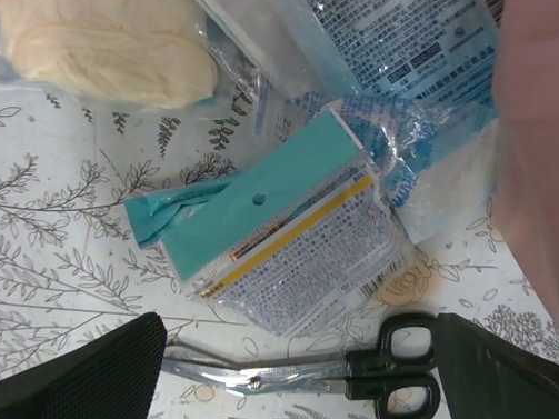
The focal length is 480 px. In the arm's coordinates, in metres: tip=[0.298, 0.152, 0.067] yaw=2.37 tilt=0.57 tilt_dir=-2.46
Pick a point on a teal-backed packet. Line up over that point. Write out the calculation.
Teal-backed packet: pixel (292, 231)
Spot straight below the gripper: (293, 292)
Offset right in the image: about 0.000 m
Offset up in the image: about 0.025 m
Image right, in the arm's axes = (cos(yaw), sin(yaw)) = (cos(2.37), sin(2.37)) = (-0.717, 0.697)
Image up, in the arm's axes = (-sin(yaw), cos(yaw)) = (-0.697, -0.717)
Move = offset right * image right + offset up * image up = 0.000 * (-0.717, 0.697) + 0.025 * (-0.697, -0.717) = (-0.017, -0.018) m
Goal = tip + move = (0.298, 0.152) + (-0.017, -0.018) = (0.281, 0.134) m
Distance to move = sqrt((-0.017)^2 + (-0.018)^2) = 0.025 m
Already lined up (within 0.02 m)? 0.025 >= 0.02, so no
